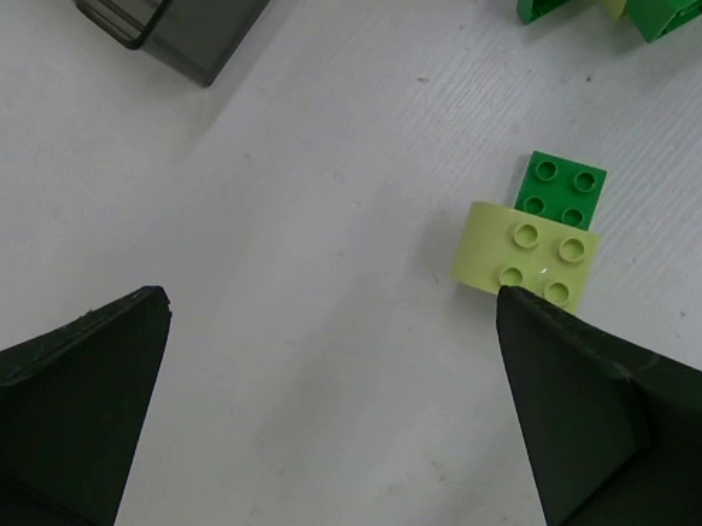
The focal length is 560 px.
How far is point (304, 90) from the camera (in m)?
0.273
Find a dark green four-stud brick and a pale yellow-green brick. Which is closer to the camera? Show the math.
Dark green four-stud brick: at (562, 188), depth ~ 23.1 cm
Pale yellow-green brick: at (530, 262), depth ~ 19.5 cm
Depths: 19.5 < 23.1
Closer: pale yellow-green brick
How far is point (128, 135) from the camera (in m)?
0.295
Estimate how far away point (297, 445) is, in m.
0.260
